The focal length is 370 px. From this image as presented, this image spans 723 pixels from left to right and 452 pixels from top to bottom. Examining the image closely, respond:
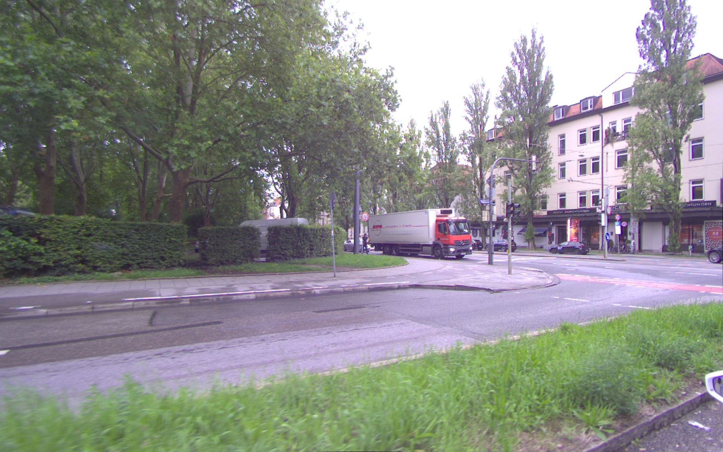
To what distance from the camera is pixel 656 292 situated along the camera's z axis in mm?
9869

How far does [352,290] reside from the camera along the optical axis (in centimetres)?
1062

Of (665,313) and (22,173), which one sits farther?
(22,173)

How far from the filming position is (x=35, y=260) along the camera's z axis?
10.5 meters

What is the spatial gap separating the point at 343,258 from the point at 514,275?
7.34 metres

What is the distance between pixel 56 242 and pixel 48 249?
0.25 metres

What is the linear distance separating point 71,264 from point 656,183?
145 ft

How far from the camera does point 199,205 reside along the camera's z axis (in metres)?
46.3

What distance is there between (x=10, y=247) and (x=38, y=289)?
1.98 m

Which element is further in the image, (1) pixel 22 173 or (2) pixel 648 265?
(1) pixel 22 173

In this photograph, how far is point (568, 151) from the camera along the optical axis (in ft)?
174

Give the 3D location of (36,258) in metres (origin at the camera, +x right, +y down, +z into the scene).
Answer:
(-9.14, 0.80, 10.34)

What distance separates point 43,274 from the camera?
1035 cm

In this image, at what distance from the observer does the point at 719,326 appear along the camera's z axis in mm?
4783

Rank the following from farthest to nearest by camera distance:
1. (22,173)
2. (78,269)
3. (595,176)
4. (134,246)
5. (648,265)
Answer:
(595,176), (22,173), (648,265), (134,246), (78,269)

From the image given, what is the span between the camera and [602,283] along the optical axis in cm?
1196

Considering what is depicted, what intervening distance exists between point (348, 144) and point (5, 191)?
45.6 meters

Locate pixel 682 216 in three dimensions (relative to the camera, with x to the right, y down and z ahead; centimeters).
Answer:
(3532, -128, 4119)

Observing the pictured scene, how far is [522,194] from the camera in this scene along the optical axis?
164 feet

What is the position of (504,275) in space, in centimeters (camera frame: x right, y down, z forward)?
(512, 166, 1360)

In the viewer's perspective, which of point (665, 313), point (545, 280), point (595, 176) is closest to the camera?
point (665, 313)

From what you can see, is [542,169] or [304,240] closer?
[304,240]

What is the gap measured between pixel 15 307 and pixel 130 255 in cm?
487
